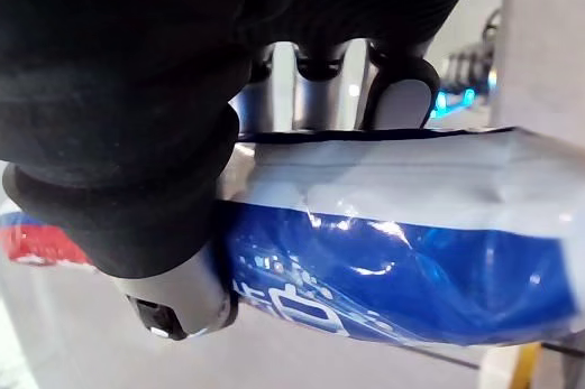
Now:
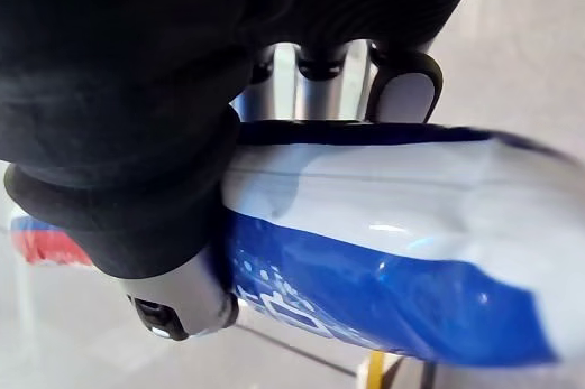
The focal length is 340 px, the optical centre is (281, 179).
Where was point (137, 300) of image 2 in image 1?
on the gripper
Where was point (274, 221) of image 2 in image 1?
moved
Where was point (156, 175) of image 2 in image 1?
on the gripper
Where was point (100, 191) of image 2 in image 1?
on the gripper
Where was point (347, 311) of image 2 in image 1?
on the gripper
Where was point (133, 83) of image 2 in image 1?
on the gripper
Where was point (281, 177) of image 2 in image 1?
moved
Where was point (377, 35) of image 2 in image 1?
on the gripper
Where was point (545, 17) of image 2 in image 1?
out of view
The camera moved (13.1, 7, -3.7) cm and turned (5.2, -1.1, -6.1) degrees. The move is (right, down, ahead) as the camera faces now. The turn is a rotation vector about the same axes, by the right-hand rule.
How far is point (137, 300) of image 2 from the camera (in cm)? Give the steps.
Same point in image 1: it moves with the camera, so can't triangulate
Estimated depth ≈ 8.7 cm
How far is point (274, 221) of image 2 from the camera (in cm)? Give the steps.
Same point in image 1: it moved, so can't triangulate
Estimated depth ≈ 7.2 cm
